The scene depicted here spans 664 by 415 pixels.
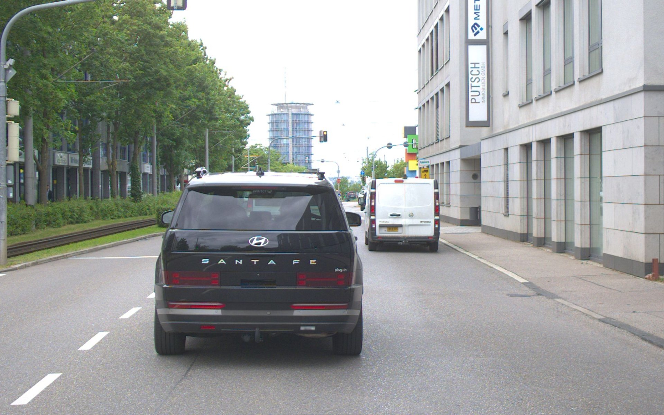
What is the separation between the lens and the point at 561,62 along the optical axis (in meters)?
28.5

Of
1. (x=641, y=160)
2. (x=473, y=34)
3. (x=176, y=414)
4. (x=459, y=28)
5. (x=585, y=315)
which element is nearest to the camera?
(x=176, y=414)

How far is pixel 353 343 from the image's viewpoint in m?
9.80

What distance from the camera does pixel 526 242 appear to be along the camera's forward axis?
3398 cm

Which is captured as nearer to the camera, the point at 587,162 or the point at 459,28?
the point at 587,162

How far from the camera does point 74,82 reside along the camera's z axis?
48765mm

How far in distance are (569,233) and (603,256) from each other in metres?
2.93

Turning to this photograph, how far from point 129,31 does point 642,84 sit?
40693 millimetres

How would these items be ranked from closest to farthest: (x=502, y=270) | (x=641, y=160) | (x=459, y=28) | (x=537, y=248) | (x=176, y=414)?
(x=176, y=414)
(x=641, y=160)
(x=502, y=270)
(x=537, y=248)
(x=459, y=28)

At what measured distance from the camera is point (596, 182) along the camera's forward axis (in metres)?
25.5

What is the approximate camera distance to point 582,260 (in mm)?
25942

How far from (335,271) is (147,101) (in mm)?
56319

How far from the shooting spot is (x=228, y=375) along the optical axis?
9.91 m

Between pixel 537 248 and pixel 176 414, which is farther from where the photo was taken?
pixel 537 248

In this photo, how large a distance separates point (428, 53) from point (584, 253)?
44937 mm

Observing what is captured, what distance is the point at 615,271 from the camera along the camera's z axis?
22.6 meters

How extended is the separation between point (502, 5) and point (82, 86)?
762 inches

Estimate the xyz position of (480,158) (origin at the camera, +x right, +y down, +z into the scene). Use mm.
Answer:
(6234, -1817, 48891)

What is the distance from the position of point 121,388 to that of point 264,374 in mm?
1271

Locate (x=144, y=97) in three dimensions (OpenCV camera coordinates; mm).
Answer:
(-9978, -5693, 63931)

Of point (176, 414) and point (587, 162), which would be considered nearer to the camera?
point (176, 414)

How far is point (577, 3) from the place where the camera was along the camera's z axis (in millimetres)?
28201

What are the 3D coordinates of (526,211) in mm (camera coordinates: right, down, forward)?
(5712, 227, 34345)
